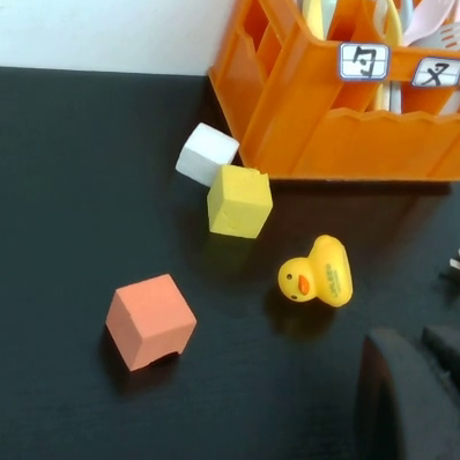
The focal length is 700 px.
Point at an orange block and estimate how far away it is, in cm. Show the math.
Pixel: (150, 320)
Edges: (113, 339), (185, 303)
Size in pixels = √((185 - 113)² + (339 - 303)²) = 80 px
Physical size ≈ 5.1 cm
Depth = focal length · physical size / size in pixels = 700 · 5.1 / 80 = 44.6 cm
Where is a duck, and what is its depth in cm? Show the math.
Pixel: (320, 274)
Edges: (279, 271), (350, 271)
Size in pixels = 350 - 279 = 71 px
Physical size ≈ 4.8 cm
Depth = focal length · physical size / size in pixels = 700 · 4.8 / 71 = 47.3 cm
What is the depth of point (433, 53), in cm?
48.9
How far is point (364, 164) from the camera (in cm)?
59.5
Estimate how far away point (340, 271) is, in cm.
48.0
